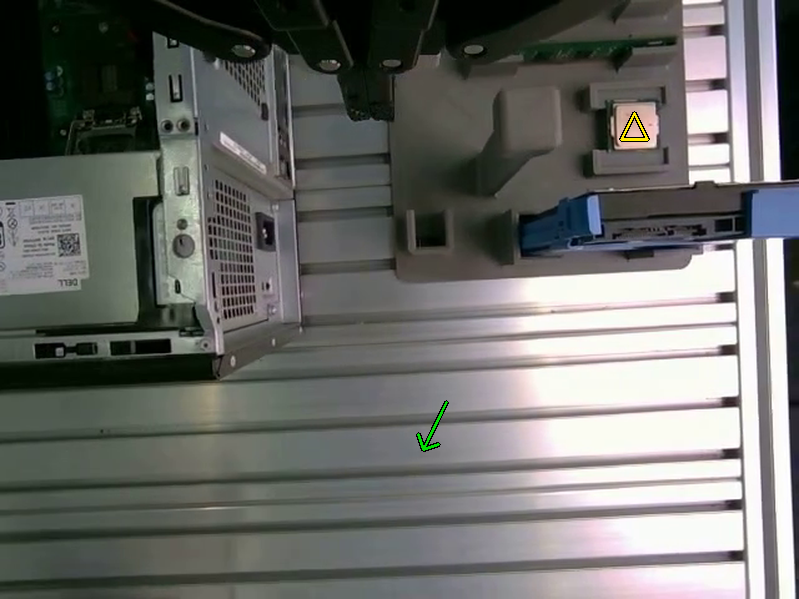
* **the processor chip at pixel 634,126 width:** 3 cm.
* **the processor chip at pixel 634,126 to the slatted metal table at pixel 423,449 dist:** 28 cm.
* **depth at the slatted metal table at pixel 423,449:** 38 cm.
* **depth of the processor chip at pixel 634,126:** 35 cm.
